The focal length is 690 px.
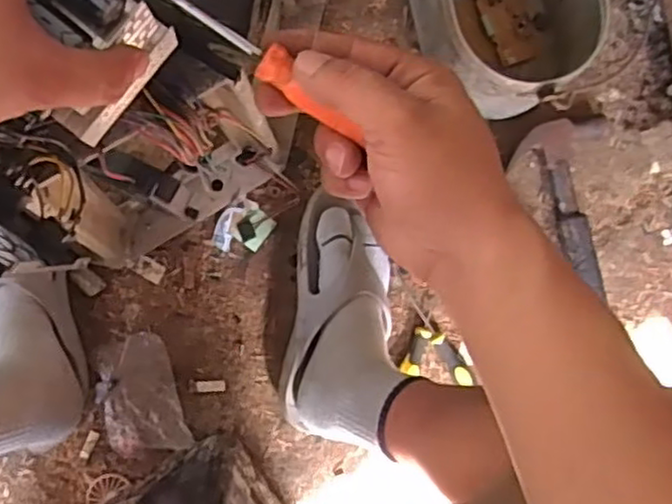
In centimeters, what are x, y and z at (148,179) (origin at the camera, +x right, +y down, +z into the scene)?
(-14.7, -5.7, 53.7)

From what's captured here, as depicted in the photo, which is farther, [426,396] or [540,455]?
[426,396]

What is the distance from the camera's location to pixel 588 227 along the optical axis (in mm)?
788

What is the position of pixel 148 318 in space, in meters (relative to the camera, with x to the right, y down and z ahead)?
(-0.210, 0.073, 0.773)

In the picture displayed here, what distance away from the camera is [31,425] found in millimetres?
634

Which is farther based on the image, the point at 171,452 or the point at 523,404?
the point at 171,452

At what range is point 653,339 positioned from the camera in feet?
2.687

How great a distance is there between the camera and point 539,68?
79.8 centimetres

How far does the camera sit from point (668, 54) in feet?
2.870

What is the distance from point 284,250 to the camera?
784 millimetres

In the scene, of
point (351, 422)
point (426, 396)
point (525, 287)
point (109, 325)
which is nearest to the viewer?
point (525, 287)

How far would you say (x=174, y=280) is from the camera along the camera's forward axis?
0.777 metres

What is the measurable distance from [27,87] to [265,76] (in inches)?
3.84

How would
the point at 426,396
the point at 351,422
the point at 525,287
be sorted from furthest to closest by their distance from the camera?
the point at 351,422, the point at 426,396, the point at 525,287

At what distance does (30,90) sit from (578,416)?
24.9 centimetres

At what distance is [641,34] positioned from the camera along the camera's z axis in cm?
86.7

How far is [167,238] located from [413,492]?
1.248ft

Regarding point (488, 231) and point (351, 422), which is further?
point (351, 422)

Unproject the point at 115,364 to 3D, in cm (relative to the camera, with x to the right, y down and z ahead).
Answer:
(-24.1, 12.2, 75.7)

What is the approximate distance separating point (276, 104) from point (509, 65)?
0.550 metres

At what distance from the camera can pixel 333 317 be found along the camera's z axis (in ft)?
2.330

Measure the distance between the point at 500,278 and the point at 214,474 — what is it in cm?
45.7

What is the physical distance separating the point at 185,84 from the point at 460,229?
0.227 m
